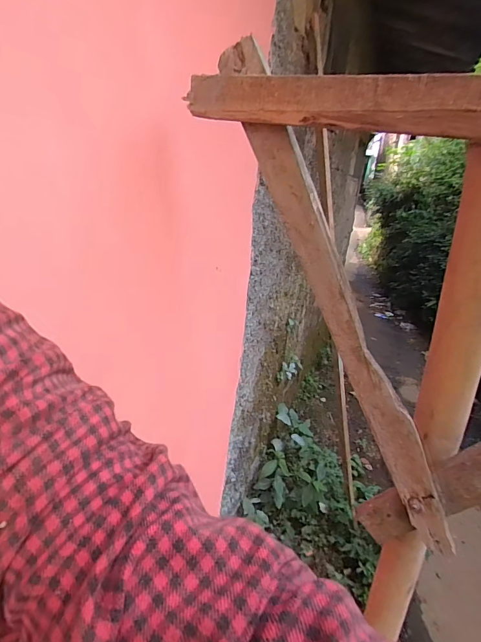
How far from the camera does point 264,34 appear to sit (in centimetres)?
77.9

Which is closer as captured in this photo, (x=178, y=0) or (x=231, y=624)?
(x=231, y=624)

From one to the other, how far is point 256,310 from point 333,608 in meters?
1.011

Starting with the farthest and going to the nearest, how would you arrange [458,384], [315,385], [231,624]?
[315,385], [458,384], [231,624]

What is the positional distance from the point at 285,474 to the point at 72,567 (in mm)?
1553

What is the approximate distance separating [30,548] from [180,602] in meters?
0.058

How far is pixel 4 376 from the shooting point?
6.20 inches

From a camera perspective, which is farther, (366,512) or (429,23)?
(429,23)

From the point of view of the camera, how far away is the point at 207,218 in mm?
695

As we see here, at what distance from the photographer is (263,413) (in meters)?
1.555

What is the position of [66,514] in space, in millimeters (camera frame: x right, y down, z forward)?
(-66, 73, 141)

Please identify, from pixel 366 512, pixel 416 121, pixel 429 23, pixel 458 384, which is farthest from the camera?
pixel 429 23

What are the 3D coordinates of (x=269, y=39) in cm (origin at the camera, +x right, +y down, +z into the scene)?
(6.1, -59.6, 78.5)

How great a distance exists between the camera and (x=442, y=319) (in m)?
0.408

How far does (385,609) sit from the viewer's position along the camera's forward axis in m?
0.575

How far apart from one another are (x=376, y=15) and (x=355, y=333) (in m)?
1.886

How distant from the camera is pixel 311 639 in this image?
12.3 cm

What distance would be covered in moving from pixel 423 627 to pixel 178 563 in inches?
71.26

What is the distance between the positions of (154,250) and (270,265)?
55.2cm

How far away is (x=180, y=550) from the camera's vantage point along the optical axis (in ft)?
0.458

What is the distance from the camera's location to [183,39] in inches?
23.96

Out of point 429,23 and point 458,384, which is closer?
point 458,384

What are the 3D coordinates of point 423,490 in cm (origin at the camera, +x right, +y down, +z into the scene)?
(21.7, 20.1, 44.1)
